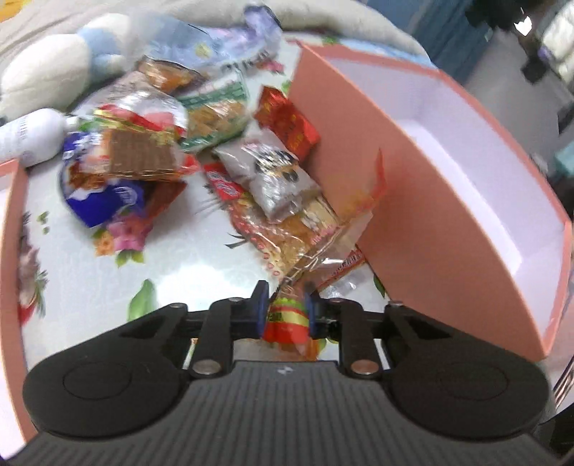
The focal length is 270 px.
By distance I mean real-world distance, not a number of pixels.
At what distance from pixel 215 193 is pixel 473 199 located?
15.51 inches

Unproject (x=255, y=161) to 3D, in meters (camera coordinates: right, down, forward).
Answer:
(-0.030, -0.060, 0.249)

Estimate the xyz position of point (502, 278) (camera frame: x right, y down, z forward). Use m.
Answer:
(0.137, 0.034, 0.127)

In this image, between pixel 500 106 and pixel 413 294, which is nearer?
pixel 413 294

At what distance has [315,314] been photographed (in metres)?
0.104

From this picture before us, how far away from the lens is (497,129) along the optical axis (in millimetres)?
311

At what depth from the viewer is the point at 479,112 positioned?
12.91 inches

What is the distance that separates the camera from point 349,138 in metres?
0.218

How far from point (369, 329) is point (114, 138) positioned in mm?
212

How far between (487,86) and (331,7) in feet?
6.442

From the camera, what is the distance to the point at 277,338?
12.1cm

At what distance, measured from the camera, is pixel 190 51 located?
338 millimetres

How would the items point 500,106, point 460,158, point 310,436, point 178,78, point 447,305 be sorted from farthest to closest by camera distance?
1. point 500,106
2. point 460,158
3. point 178,78
4. point 447,305
5. point 310,436

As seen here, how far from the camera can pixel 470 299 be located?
0.505 ft

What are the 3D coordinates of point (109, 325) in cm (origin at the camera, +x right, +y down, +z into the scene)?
(-13.4, 7.5, 15.9)

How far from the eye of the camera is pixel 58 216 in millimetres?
186

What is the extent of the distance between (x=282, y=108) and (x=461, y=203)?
0.207 m

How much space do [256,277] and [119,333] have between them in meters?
0.151

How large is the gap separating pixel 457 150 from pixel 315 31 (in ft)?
1.565

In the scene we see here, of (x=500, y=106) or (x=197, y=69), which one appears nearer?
(x=197, y=69)

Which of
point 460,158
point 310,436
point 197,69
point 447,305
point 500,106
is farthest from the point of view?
point 500,106

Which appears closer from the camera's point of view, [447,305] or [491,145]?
[447,305]

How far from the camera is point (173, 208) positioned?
0.227 m
